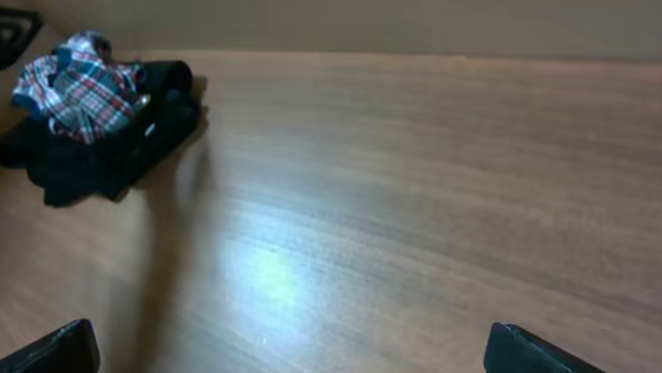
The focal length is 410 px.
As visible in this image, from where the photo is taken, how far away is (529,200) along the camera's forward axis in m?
0.37

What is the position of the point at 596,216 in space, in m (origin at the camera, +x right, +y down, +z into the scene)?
(0.215, 0.024, 0.342)

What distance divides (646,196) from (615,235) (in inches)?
1.61

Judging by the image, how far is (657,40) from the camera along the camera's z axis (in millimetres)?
373

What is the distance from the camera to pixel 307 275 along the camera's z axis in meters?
0.41

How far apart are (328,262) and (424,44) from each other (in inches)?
10.81

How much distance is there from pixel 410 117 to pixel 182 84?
0.35 meters

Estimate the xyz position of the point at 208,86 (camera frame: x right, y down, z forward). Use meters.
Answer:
(-0.190, -0.155, 0.618)

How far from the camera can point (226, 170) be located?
51.9 cm

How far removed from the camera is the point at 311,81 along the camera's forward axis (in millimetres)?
541

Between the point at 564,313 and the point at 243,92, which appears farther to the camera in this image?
the point at 243,92

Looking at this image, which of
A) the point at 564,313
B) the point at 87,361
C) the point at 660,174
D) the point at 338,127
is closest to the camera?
the point at 87,361

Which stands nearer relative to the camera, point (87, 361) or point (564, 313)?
point (87, 361)

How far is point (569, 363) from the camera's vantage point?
0.242ft

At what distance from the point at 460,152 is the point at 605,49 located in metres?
0.16

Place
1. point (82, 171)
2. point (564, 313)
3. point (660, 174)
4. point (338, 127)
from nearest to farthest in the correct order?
point (564, 313)
point (660, 174)
point (338, 127)
point (82, 171)

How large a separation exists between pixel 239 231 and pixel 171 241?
10.2 centimetres

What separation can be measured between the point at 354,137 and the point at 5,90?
76.8cm

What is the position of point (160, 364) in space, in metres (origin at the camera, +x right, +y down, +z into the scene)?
(-0.184, 0.192, 0.417)

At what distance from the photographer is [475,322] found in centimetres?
33.4

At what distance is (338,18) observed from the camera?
494mm

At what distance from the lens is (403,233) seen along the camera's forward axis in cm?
39.3
